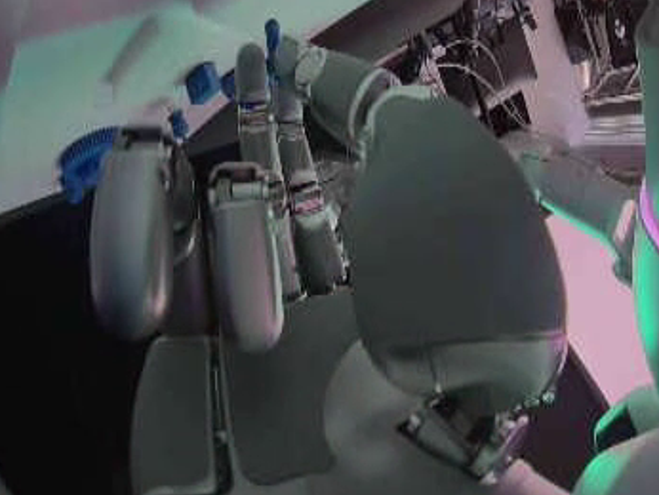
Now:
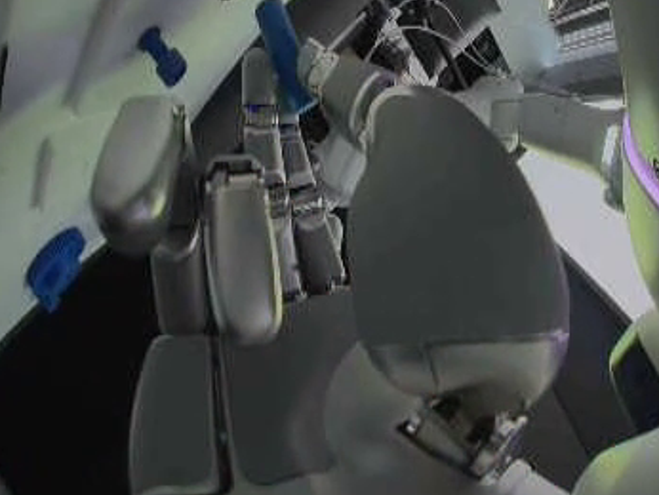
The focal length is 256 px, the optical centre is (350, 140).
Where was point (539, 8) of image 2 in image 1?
[575, 85]
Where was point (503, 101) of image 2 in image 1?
[529, 156]
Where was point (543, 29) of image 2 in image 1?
[575, 107]
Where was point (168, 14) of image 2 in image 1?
out of view
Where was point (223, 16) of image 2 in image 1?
out of view
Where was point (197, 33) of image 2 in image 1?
out of view
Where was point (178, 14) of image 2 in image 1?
out of view
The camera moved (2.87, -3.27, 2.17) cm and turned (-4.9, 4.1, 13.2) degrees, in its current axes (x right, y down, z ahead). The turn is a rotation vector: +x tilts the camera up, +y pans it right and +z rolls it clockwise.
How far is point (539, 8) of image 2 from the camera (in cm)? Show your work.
Match in image 1: (575, 85)
Lens distortion: too large to triangulate
Depth by eye ≈ 238.9 cm
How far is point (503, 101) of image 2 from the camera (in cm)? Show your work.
Match in image 1: (529, 156)
Lens distortion: too large to triangulate
Depth by eye ≈ 43.4 cm
